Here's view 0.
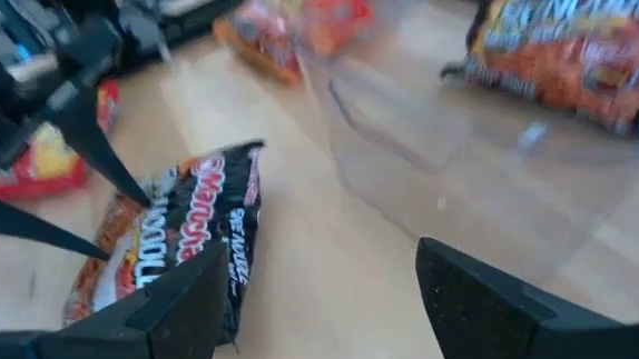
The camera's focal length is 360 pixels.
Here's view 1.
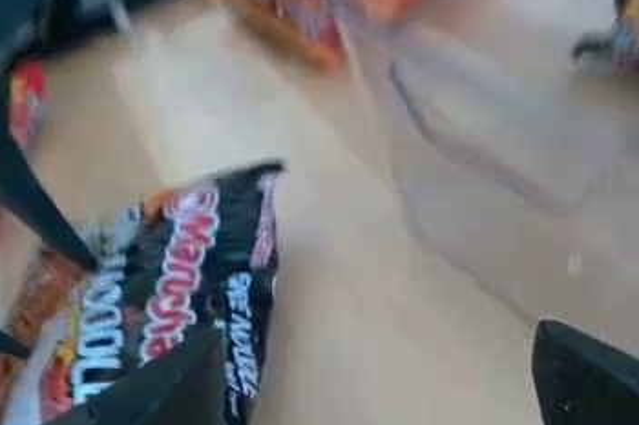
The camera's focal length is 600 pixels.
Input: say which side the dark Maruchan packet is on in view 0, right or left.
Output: Left.
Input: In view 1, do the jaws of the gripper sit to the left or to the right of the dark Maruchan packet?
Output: Right.
